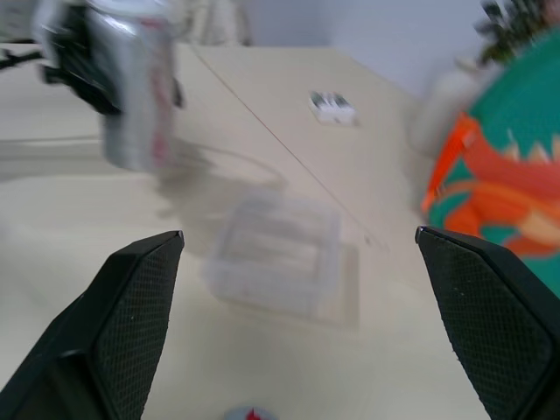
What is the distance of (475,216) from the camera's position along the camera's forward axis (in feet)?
1.170

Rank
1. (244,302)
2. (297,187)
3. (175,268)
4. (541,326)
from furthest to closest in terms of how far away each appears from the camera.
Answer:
1. (297,187)
2. (244,302)
3. (175,268)
4. (541,326)

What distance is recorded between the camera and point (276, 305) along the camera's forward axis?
0.294 meters

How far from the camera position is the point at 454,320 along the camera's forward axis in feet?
0.270

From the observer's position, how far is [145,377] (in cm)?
7.3

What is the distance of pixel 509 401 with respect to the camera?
0.209 feet

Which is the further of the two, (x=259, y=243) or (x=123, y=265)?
(x=259, y=243)

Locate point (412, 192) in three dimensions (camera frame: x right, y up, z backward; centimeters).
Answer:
(18.5, 2.2, -46.2)

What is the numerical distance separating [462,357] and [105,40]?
22.9 cm

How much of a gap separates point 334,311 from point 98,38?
26.2cm

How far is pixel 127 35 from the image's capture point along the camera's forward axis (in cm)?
19.8

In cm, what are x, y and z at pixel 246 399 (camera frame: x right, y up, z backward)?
(-1.9, -12.9, -23.2)

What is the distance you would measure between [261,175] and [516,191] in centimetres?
27.4

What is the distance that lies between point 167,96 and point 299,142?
296mm

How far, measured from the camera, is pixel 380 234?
0.384 meters

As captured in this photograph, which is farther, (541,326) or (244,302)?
(244,302)

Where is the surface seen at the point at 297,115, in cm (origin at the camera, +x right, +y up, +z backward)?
(3.9, 15.8, -58.4)

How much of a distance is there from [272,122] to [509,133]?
323 millimetres

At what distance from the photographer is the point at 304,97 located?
0.645m

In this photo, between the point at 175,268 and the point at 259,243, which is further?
the point at 259,243

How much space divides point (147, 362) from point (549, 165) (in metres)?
0.380

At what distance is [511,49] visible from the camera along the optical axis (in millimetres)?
464

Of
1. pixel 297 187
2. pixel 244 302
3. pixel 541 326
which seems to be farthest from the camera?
pixel 297 187
